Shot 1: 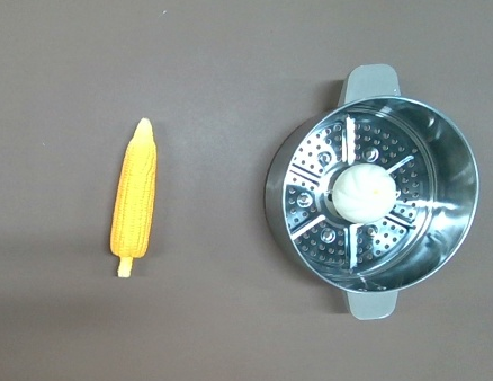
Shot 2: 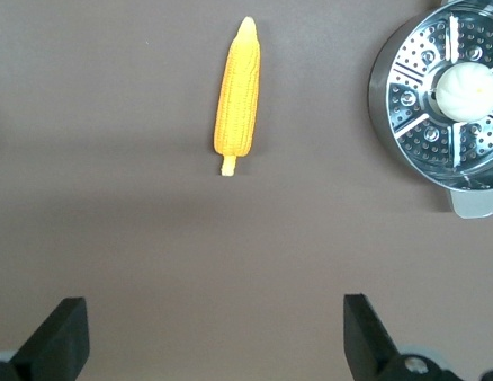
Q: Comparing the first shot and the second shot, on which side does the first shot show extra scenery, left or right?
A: Right
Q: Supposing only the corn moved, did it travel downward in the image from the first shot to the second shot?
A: No
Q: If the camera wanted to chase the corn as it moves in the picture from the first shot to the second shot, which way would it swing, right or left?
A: Right
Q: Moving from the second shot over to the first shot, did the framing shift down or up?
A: Up
